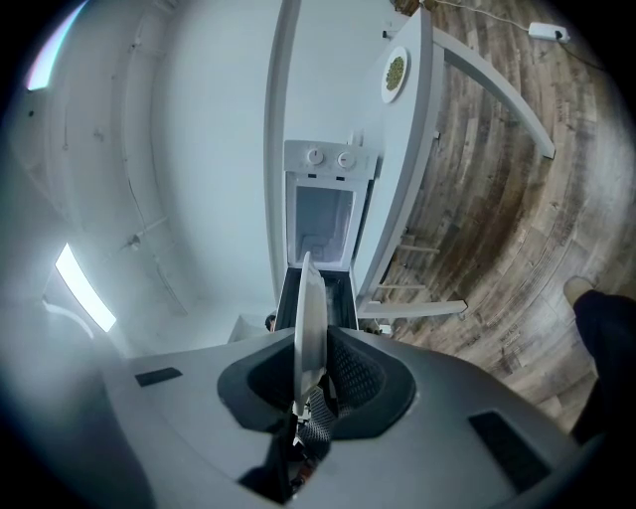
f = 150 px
the point at (248,177) distance to camera:
1.385 m
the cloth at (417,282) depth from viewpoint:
not visible
the point at (257,229) depth from viewpoint:
1.718 m
depth of the plate at (306,327):
0.094 m
